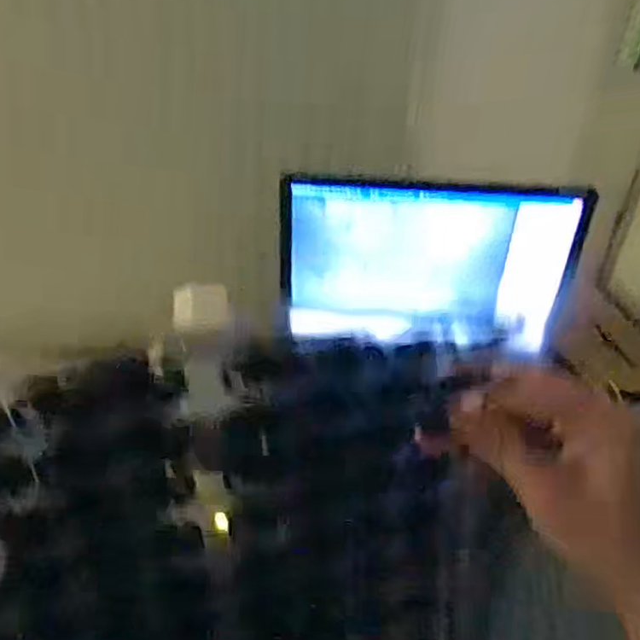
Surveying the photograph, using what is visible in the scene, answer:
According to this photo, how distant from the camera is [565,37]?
1.375m

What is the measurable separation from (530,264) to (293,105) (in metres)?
0.573

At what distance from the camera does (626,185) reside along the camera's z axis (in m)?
1.469

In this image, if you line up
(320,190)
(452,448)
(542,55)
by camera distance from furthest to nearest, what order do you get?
(542,55), (320,190), (452,448)

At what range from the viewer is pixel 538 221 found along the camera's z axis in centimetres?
100.4

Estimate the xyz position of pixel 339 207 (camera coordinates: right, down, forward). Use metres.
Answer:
(0.026, -0.164, 1.012)

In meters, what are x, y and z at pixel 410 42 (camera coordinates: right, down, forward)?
(0.165, -0.517, 1.316)

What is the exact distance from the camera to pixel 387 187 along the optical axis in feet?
3.294

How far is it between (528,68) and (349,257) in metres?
0.674

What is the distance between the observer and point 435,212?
994 mm

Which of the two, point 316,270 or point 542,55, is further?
point 542,55

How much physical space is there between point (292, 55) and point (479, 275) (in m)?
0.563

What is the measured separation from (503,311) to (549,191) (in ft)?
0.644

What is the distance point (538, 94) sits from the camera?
4.703 ft

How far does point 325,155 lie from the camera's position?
4.545 feet

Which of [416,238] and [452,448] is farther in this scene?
[416,238]

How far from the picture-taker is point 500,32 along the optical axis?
4.687 feet

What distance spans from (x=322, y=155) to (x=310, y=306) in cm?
43.1

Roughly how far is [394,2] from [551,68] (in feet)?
1.200

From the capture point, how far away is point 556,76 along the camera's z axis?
55.42 inches

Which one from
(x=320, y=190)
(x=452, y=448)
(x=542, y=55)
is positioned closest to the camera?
(x=452, y=448)

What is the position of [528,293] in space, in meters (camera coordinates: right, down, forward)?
(0.329, -0.036, 1.064)
